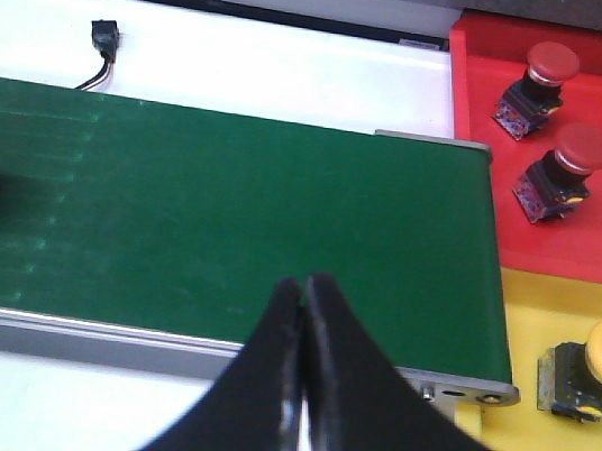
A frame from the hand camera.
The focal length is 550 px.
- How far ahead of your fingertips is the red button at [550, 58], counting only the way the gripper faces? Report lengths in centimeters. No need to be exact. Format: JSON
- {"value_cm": 31}
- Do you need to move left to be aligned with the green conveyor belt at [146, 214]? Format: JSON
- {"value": true}
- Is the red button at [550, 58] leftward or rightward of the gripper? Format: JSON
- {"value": "right"}
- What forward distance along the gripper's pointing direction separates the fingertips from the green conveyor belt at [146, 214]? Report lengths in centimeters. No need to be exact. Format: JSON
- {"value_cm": 19}
